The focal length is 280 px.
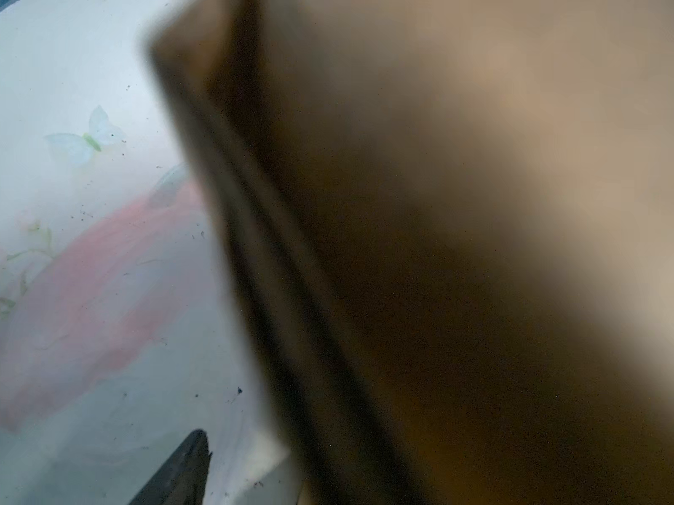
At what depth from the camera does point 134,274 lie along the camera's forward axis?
15.5 cm

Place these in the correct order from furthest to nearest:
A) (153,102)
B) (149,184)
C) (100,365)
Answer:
(153,102), (149,184), (100,365)

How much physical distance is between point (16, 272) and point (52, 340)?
45 mm

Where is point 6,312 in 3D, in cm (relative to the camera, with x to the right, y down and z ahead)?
(-18.2, 3.0, 13.1)

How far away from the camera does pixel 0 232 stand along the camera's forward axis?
0.144 metres

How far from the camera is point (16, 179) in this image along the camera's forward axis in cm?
15.6

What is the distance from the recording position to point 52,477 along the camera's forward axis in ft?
0.372

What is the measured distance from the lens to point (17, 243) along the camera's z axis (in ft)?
0.472

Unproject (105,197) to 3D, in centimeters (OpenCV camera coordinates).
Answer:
(-14.9, -3.3, 16.6)

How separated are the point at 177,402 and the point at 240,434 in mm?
38

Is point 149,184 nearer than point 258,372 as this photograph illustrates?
No

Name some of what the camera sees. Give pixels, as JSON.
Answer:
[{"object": "blurred cardboard", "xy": [431, 262]}]

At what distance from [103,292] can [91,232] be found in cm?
3.8

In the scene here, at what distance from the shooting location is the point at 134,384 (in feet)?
0.447

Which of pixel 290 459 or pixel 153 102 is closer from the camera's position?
pixel 290 459

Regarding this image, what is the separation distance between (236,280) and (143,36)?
0.659ft

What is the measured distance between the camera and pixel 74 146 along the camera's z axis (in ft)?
0.566

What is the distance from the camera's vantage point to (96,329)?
5.51 inches
